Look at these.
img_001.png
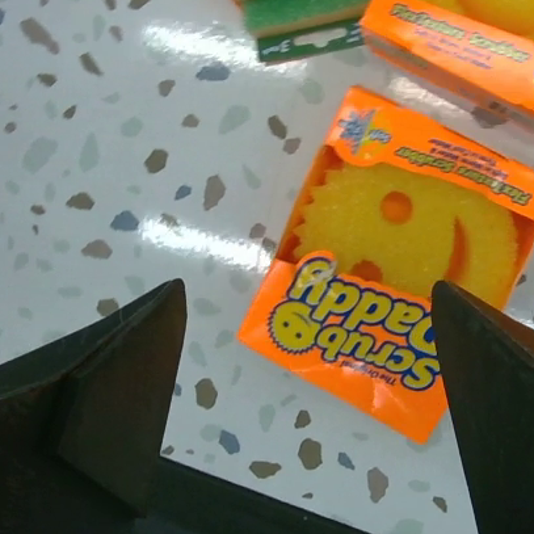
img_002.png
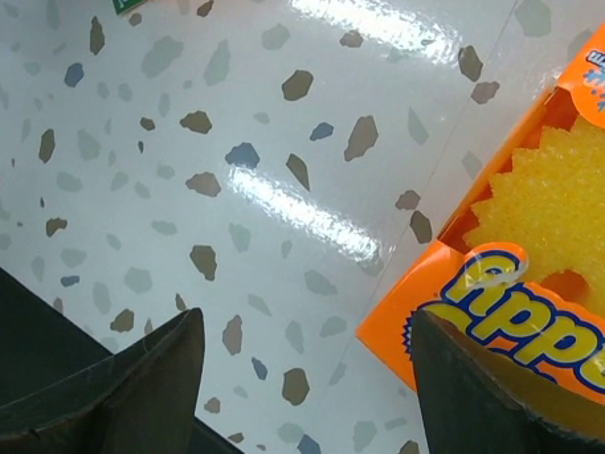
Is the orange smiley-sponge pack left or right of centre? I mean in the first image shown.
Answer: Right
